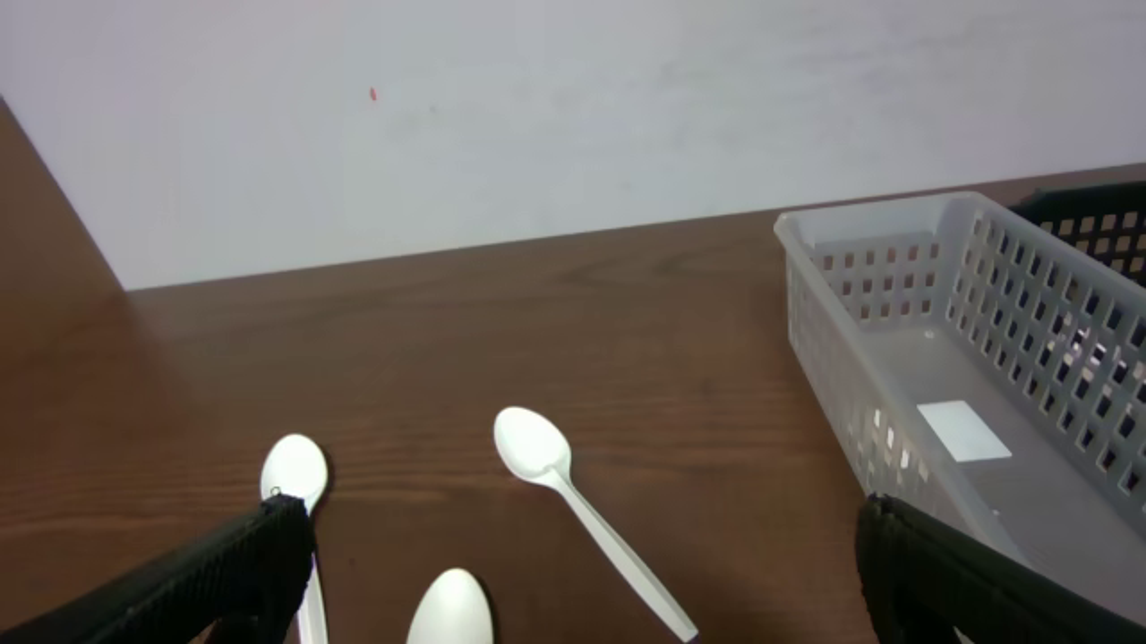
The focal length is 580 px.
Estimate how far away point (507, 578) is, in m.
0.27
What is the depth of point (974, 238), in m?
0.34
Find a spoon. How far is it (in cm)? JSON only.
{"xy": [452, 609], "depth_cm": 25.8}
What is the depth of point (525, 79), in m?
0.52
